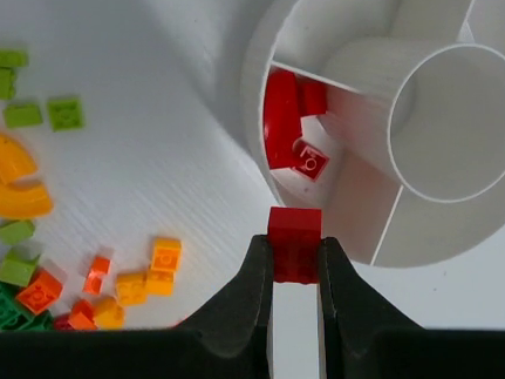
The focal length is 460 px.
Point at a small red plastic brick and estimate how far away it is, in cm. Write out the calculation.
Position in the image: (293, 231)
Endpoints: (291, 280), (295, 209)
Span in the image = sqrt((295 - 291)**2 + (280 - 209)**2) = 71 px
Physical span ~ 2.3 cm
Distance = focal length * physical span / span in the image = 460 * 2.3 / 71 = 14.9 cm
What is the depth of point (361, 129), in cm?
19.4
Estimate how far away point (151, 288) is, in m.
0.275
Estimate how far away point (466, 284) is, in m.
0.354
